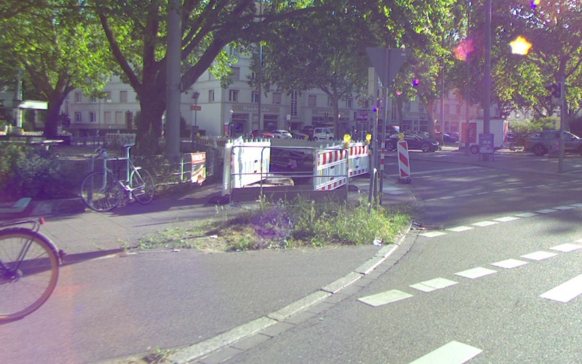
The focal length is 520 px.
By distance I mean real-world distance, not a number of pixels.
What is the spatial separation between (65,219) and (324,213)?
3.78 m

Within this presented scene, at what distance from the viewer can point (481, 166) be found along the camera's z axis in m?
20.2

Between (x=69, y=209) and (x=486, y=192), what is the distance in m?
9.04

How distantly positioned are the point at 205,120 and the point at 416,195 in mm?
64010

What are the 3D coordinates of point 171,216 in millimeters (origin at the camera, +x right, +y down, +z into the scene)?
(-1810, 486, 8085)

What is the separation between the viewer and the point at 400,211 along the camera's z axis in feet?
30.2

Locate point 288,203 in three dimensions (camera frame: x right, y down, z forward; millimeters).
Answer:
(-39, 349, 8892)

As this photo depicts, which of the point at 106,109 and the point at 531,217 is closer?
the point at 531,217

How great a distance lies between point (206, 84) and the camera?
73.1 metres

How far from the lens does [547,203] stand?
412 inches

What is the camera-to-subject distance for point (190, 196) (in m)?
10.5

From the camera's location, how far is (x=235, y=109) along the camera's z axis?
71075 millimetres

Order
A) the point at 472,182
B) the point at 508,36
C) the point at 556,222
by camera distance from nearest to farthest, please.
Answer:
the point at 556,222 < the point at 472,182 < the point at 508,36

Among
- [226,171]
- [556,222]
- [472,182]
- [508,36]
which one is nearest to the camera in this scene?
[556,222]

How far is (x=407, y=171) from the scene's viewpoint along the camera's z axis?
18.5m

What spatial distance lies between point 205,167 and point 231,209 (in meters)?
6.07

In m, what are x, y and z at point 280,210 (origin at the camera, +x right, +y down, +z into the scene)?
(-0.15, 0.41, 7.94)

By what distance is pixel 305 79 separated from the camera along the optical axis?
5511cm

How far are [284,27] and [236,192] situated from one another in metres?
17.0

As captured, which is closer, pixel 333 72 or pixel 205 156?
pixel 205 156

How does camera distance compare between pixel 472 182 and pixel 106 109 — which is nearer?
pixel 472 182

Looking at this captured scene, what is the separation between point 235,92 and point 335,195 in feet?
208

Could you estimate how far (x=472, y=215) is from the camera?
9.14m
